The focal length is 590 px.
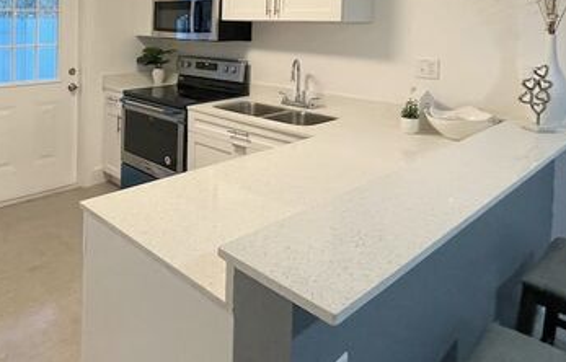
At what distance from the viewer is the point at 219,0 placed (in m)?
4.22

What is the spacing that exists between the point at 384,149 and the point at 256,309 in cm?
175

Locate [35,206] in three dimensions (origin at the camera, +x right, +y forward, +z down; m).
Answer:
(-2.00, 4.60, 0.20)

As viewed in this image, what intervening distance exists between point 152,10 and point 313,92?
1717 millimetres

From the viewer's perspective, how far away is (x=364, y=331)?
122 centimetres

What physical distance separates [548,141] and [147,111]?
2857 mm

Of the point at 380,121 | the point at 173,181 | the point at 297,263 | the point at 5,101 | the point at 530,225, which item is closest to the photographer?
the point at 297,263

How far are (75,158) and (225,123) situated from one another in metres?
1.92

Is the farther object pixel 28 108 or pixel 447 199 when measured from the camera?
pixel 28 108

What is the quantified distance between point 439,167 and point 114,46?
13.0 ft

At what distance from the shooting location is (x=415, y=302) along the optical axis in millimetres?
1448

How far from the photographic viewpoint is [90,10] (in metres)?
4.85

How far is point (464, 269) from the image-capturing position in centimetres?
177

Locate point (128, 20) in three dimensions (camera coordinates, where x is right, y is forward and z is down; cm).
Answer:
(-135, 515, -138)

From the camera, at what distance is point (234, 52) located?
4.64m

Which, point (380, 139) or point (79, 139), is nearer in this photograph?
point (380, 139)

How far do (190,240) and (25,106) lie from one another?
376cm

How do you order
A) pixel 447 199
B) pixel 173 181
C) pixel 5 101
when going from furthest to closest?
pixel 5 101 > pixel 173 181 > pixel 447 199

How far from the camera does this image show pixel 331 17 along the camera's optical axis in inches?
138

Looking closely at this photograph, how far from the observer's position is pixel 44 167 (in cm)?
483

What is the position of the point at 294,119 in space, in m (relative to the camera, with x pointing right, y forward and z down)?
(0.06, 3.88, -0.38)

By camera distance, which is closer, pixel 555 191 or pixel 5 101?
pixel 555 191

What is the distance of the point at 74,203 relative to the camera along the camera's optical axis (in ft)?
15.4
